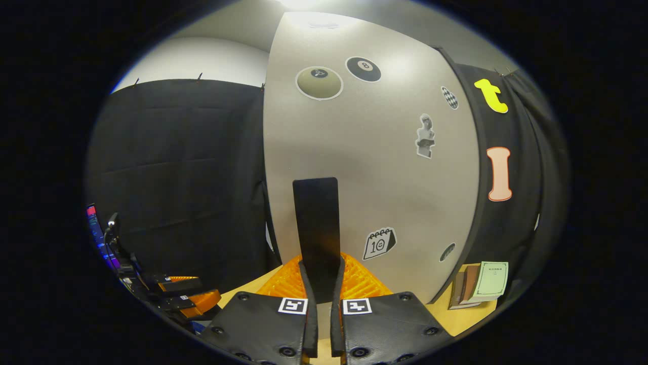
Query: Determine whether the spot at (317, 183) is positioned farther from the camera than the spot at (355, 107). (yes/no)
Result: No
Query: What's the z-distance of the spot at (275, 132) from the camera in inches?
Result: ~5.0 in
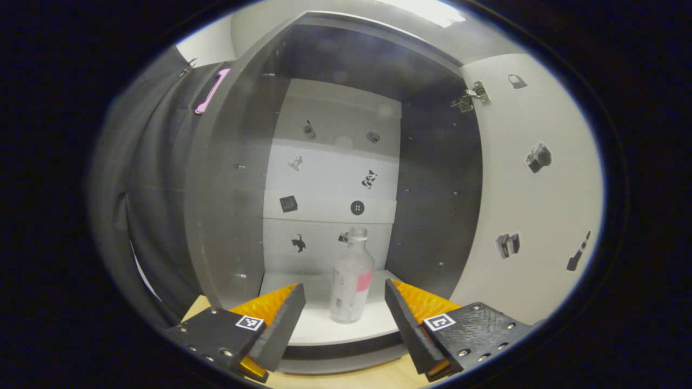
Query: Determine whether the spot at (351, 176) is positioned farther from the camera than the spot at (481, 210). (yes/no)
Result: Yes
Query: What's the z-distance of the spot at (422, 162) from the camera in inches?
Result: ~15.4 in
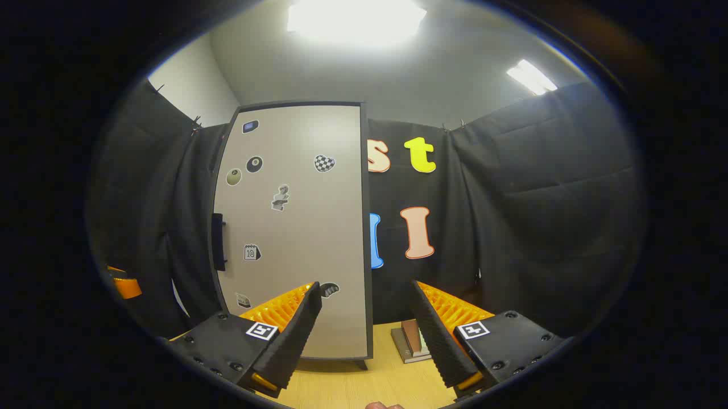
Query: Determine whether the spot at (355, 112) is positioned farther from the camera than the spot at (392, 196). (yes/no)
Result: No
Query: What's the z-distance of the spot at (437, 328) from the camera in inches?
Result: ~3.0 in
